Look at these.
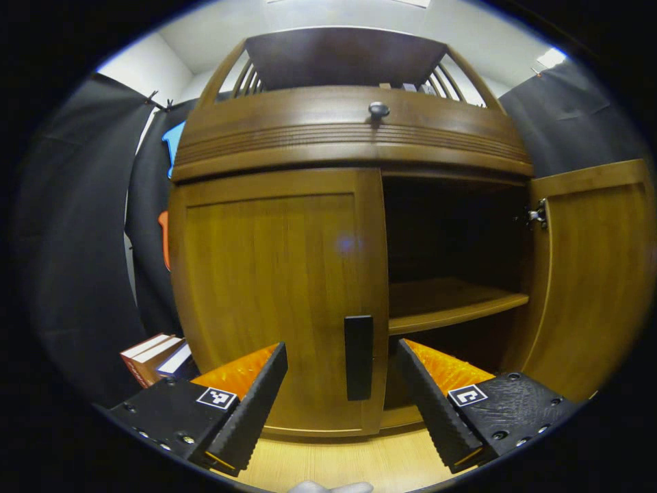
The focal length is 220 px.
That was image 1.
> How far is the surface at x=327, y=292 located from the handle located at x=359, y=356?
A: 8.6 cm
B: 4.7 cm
A
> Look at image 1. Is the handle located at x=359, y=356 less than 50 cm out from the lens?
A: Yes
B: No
A
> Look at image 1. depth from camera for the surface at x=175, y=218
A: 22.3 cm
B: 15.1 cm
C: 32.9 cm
A
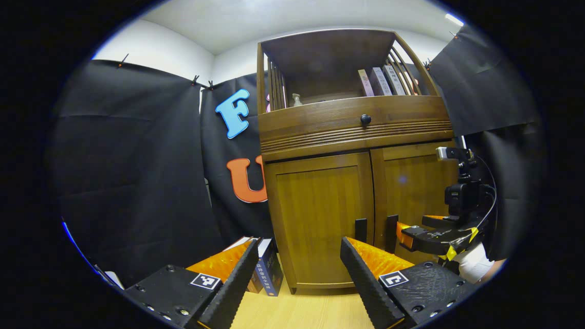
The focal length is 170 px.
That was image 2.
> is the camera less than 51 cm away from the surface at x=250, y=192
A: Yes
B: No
B
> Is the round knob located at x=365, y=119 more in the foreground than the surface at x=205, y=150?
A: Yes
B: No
A
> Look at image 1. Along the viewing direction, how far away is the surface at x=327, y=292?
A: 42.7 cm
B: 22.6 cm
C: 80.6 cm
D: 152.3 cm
B
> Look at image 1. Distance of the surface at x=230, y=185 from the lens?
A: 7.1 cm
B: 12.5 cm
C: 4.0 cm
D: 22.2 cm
D
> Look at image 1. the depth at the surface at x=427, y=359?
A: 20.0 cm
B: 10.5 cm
B
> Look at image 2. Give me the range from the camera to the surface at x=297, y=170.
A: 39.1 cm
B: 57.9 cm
A
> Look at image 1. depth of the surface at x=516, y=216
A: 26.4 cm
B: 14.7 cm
A
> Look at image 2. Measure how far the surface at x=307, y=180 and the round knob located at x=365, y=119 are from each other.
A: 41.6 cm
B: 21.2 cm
B
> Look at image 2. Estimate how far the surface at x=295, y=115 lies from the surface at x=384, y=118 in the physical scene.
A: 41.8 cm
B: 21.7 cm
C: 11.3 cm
B
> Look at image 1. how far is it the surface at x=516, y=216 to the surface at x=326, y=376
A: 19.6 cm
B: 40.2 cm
B
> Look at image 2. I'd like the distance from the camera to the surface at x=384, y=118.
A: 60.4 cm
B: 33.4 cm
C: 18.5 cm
B
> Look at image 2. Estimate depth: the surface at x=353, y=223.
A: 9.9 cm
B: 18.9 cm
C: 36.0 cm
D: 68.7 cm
C
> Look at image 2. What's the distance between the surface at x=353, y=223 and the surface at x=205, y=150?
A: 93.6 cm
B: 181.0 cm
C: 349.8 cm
A
